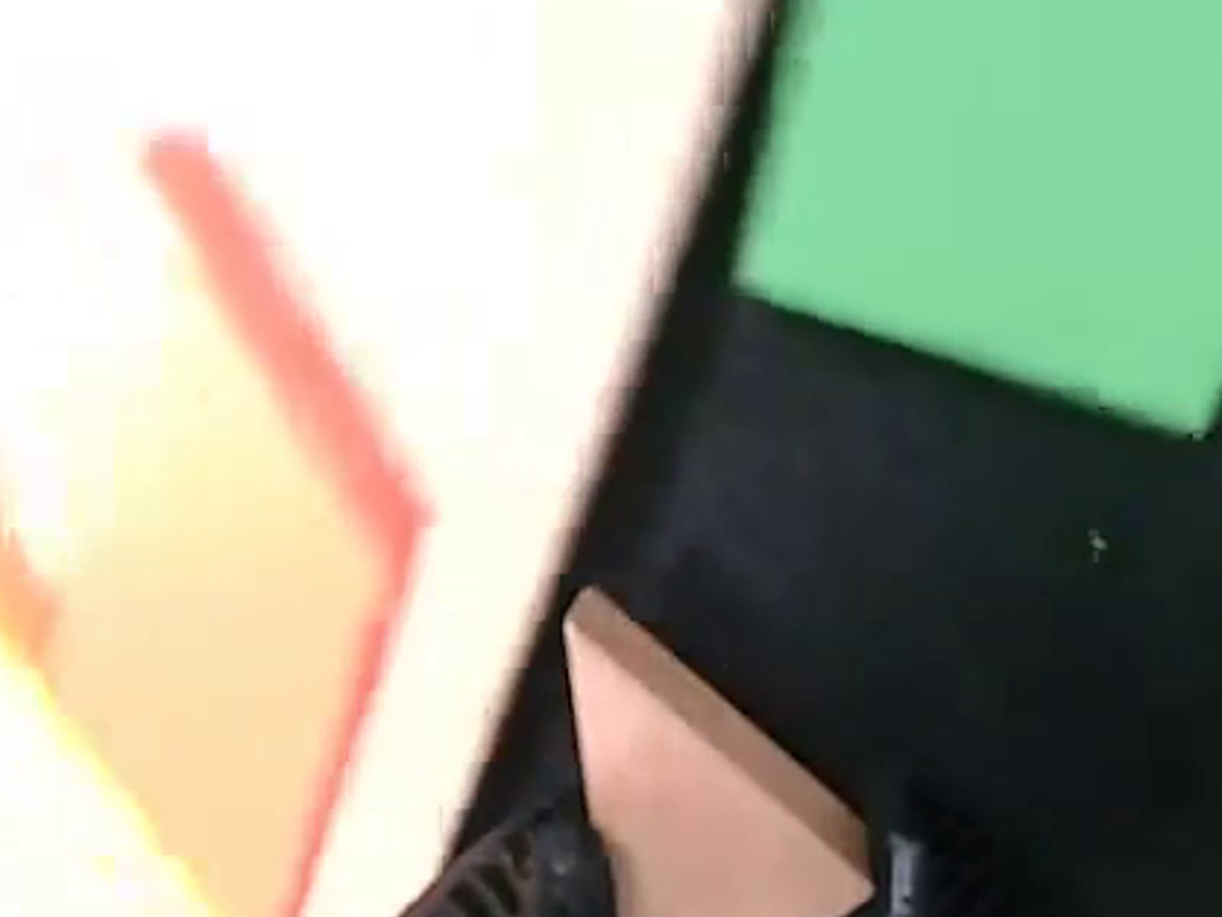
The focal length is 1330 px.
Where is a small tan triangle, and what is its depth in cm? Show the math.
Position in the image: (707, 833)
Edges: (596, 828), (833, 794)
Size in pixels = sqrt((833 - 596)**2 + (828 - 794)**2) = 239 px
Actual size ~ 2.3 cm
Depth = focal length * actual size / size in pixels = 1330 * 2.3 / 239 = 12.8 cm
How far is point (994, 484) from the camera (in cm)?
11.8
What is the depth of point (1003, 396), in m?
0.114
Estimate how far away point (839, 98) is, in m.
0.093
